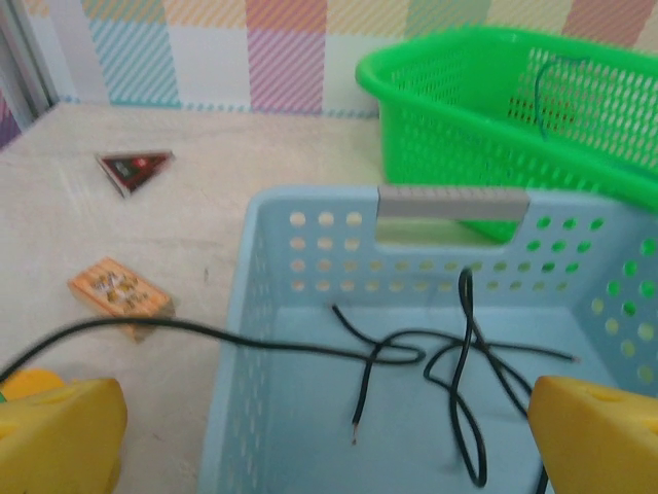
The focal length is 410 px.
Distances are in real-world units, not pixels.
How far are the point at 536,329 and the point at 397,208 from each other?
0.122m

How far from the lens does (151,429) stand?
192mm

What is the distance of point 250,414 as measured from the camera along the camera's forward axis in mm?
154

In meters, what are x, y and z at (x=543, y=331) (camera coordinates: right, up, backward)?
(0.134, -0.051, -0.244)

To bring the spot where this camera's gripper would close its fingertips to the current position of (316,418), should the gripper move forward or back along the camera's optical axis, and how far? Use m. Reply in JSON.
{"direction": "forward", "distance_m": 0.105}

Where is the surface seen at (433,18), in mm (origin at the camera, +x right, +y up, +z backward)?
(120, 251, -437)

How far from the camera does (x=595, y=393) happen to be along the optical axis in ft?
0.260

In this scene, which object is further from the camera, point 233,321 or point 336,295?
point 336,295

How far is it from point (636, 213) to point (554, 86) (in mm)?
273

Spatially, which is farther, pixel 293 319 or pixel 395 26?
pixel 395 26

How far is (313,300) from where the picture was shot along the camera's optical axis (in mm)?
244

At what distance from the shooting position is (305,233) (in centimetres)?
21.2

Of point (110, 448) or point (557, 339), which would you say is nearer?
point (110, 448)

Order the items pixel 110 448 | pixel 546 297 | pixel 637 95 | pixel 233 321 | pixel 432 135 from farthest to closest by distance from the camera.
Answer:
pixel 637 95
pixel 432 135
pixel 546 297
pixel 233 321
pixel 110 448

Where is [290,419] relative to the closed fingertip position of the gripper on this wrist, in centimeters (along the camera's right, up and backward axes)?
(-1.7, -4.9, -10.4)

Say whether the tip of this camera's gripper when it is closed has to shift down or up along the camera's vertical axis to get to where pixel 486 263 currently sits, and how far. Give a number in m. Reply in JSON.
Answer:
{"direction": "up", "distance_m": 0.026}

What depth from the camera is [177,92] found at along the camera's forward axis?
489 mm

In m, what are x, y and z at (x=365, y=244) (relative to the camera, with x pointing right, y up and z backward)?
(0.023, 0.002, -0.220)

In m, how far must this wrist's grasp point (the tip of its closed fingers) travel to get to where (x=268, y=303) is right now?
0.125

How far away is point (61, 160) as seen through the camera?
0.364m

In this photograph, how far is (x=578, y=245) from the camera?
227 millimetres

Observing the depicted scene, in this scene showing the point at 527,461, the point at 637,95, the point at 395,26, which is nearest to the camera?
the point at 527,461

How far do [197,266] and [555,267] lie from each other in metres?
0.225

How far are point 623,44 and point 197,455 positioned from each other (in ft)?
1.907

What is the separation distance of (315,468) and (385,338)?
0.268 ft

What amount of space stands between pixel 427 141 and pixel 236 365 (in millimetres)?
218

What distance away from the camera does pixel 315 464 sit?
0.597 feet
